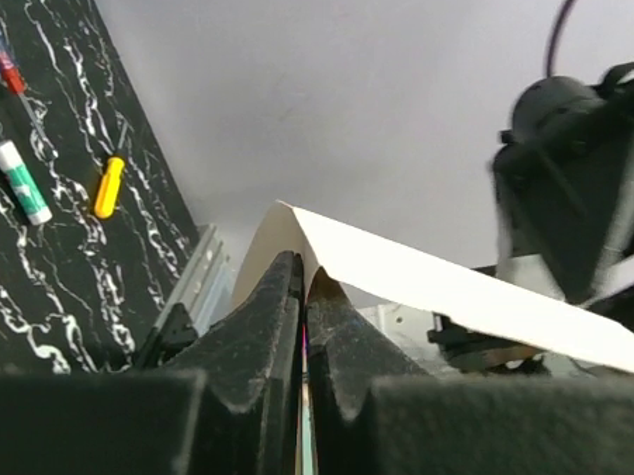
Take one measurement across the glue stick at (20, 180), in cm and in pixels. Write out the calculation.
Actual size ≈ 8.3 cm
Edge pixels: (0, 143), (43, 223)
Size in pixels = √((43 - 0)² + (223 - 143)²) = 91 px
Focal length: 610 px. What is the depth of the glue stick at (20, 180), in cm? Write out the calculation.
Distance = focal length × actual size / size in pixels = 610 × 8.3 / 91 = 55.6 cm
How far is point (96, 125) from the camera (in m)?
0.73
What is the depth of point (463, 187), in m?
0.90
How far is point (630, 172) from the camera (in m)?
0.25
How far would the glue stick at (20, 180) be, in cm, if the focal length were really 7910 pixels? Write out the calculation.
Distance = focal length × actual size / size in pixels = 7910 × 8.3 / 91 = 721.5 cm
